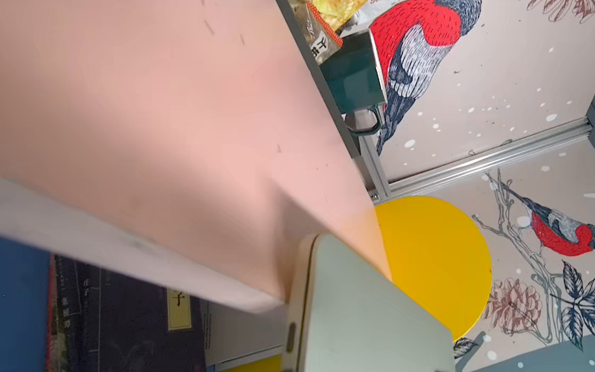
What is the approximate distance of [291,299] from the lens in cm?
11.7

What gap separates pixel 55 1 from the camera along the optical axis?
0.068 m

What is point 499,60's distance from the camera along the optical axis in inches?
24.16

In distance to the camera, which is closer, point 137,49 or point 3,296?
point 137,49

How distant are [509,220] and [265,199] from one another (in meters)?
0.826

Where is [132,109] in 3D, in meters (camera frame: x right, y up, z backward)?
(-0.031, 0.014, -0.078)

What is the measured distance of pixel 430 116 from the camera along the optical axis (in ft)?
2.376

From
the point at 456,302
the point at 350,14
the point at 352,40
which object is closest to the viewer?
the point at 350,14

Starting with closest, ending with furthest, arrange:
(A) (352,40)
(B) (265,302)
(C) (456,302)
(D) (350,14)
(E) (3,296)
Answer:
(B) (265,302)
(E) (3,296)
(D) (350,14)
(A) (352,40)
(C) (456,302)

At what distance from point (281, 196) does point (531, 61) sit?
696 mm

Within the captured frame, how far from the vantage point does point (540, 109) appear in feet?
2.385

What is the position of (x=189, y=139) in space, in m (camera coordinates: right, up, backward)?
(-0.025, 0.011, -0.094)

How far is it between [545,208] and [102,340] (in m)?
0.847

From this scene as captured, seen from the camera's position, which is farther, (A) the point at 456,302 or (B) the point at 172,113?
(A) the point at 456,302

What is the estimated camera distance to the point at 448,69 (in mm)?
625

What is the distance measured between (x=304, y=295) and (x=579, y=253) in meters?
0.844

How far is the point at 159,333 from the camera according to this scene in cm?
40.8

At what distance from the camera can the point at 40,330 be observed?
0.340m

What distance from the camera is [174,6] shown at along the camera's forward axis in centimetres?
10.8

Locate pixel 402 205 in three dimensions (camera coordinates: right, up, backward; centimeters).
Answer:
(15.7, -2.7, -51.2)

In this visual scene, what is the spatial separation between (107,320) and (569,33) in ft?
2.575

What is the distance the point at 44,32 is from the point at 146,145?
0.074 ft

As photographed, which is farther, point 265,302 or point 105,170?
point 265,302
